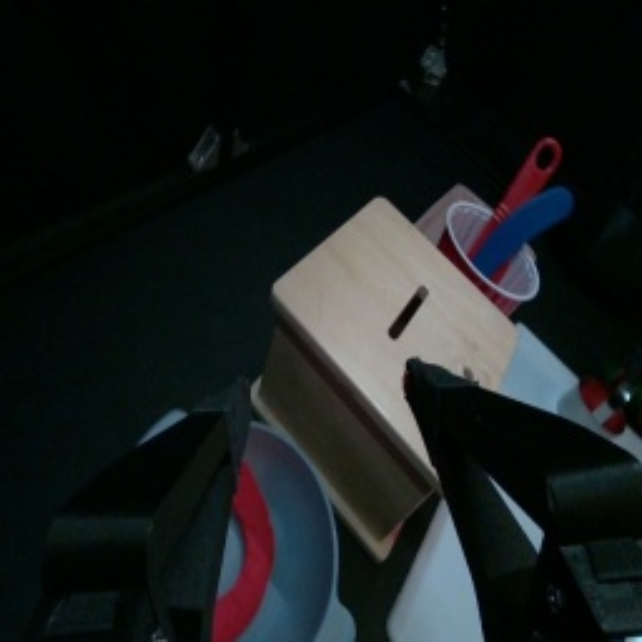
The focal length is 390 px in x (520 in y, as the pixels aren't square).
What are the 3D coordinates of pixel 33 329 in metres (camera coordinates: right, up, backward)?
(-0.246, -0.005, -0.332)

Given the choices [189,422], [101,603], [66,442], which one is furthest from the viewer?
[66,442]

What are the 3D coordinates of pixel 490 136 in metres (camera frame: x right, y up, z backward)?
(0.329, 0.270, -0.756)

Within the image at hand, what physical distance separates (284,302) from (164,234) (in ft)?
0.69

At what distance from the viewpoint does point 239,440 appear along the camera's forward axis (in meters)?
0.13

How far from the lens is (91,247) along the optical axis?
38.7 cm

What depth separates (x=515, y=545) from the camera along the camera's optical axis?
104 mm

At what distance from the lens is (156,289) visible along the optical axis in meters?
0.38

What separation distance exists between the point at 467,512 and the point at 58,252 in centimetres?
39.8

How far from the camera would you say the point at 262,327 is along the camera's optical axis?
399mm

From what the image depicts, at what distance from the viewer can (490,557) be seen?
4.03 inches

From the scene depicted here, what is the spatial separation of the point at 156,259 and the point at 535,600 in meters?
0.40

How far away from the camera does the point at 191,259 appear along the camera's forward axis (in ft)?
1.36

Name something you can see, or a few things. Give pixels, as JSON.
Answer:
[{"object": "dough ring", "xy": [257, 532]}]

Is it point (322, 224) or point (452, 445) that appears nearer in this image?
point (452, 445)

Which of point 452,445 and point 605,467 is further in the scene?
point 452,445

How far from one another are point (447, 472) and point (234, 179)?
1.427ft

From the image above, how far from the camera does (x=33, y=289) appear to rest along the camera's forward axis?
1.145ft
